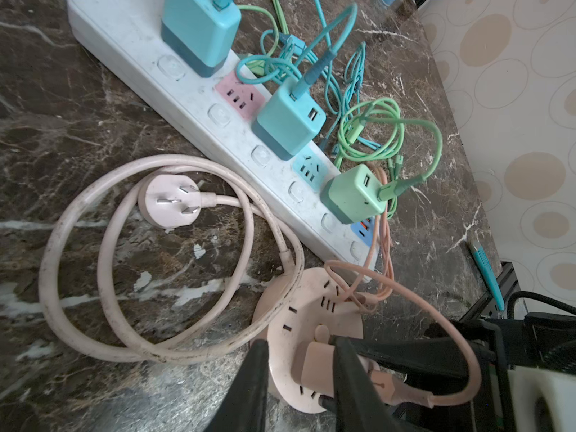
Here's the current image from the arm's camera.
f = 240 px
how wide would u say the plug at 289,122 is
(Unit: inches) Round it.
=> 2
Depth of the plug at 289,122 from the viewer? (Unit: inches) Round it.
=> 7
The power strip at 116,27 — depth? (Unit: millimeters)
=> 155
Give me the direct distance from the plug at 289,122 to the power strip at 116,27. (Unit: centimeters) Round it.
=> 12
